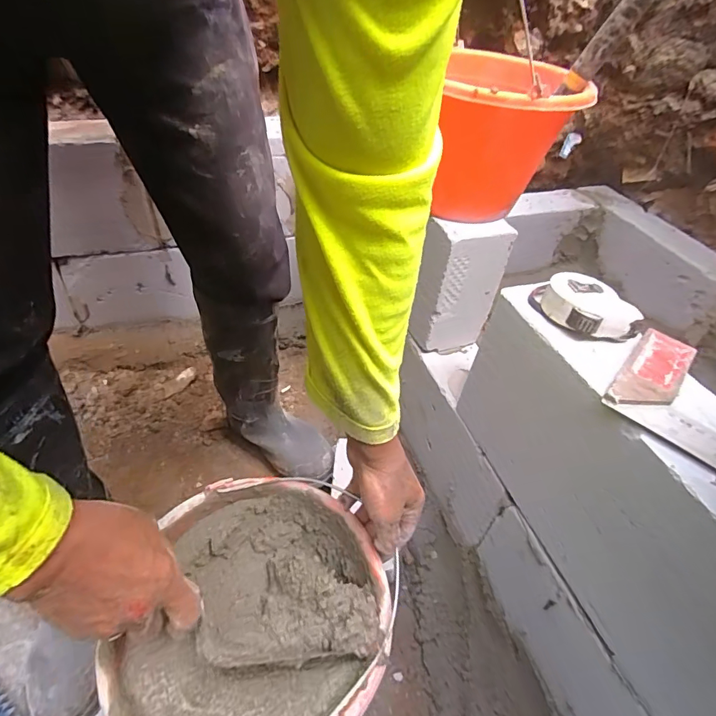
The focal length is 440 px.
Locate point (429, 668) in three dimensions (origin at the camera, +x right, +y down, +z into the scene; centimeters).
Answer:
(9.3, 40.4, 61.0)

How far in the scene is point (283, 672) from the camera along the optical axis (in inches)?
15.56

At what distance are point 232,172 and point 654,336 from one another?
431 millimetres

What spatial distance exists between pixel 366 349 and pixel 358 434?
0.090 meters

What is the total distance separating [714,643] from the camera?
1.065ft

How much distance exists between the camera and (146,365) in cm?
91.7

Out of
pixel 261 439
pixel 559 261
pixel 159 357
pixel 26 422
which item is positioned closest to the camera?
pixel 26 422

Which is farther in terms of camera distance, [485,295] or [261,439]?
[261,439]

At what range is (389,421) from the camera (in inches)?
15.13

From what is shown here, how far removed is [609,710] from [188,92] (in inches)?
27.15

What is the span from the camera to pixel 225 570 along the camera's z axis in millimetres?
459

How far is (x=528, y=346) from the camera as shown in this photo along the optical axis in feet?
1.440

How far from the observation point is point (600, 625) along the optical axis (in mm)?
424

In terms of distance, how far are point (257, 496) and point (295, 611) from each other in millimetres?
120

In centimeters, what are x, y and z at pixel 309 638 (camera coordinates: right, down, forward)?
(-4.4, 24.9, 41.2)

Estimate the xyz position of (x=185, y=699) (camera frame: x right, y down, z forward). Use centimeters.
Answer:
(-13.9, 27.2, 37.2)

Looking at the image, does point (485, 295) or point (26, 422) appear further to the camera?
point (485, 295)

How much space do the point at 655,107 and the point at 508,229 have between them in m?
0.744

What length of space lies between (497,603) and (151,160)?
672 millimetres

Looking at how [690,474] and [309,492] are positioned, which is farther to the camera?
[309,492]

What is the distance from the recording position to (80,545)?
0.302 m

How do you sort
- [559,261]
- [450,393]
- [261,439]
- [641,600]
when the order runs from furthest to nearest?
[559,261] > [261,439] > [450,393] > [641,600]

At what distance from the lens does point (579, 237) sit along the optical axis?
1135 mm
